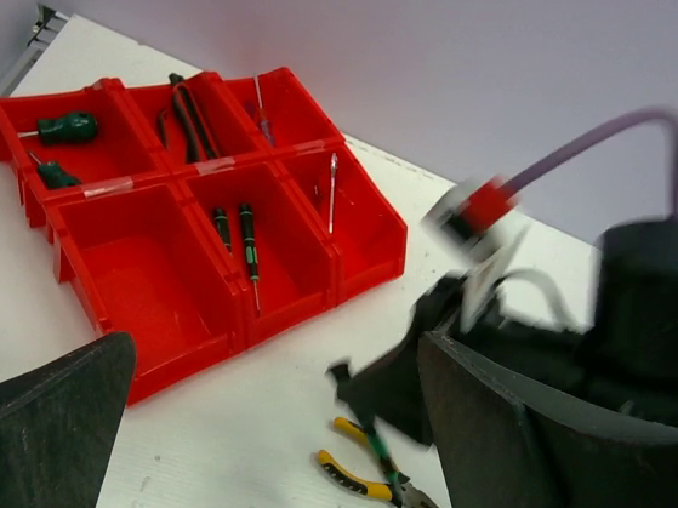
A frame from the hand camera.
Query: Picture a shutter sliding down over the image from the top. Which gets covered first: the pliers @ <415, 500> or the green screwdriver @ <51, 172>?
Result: the green screwdriver
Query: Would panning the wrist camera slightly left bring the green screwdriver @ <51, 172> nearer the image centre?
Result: yes
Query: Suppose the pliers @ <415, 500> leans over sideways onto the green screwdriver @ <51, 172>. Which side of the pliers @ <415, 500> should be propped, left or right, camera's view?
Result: left
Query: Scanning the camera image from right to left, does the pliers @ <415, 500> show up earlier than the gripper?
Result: yes
